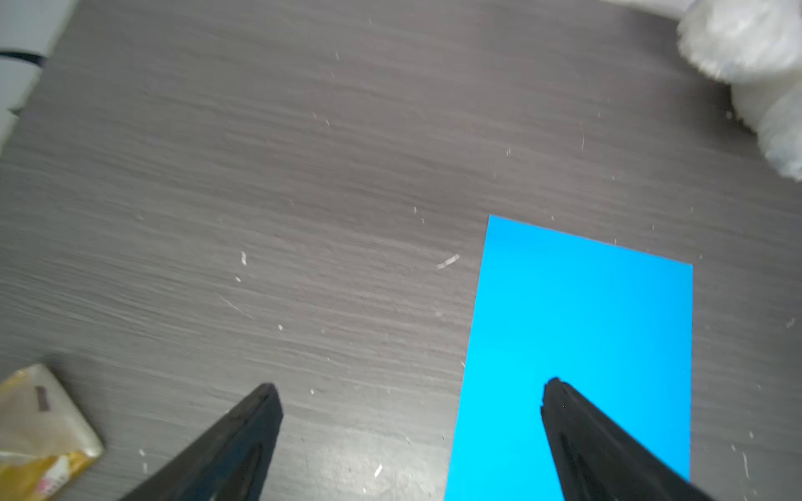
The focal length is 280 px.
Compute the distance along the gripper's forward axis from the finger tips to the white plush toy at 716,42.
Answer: Around 9.0 inches forward.
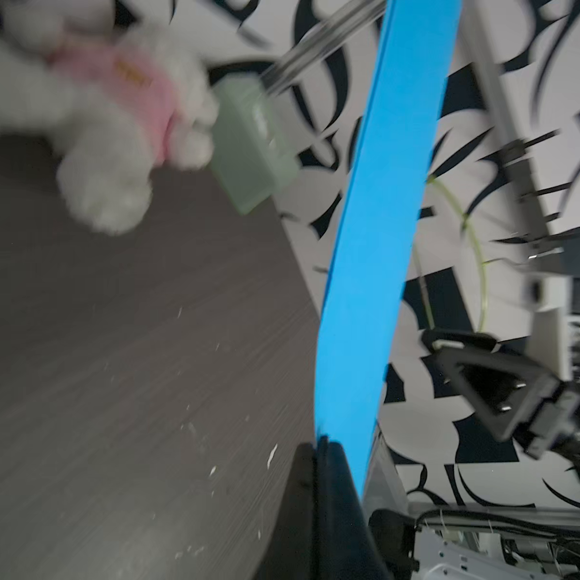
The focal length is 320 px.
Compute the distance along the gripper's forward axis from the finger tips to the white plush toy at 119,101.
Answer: Around 12.2 inches forward.
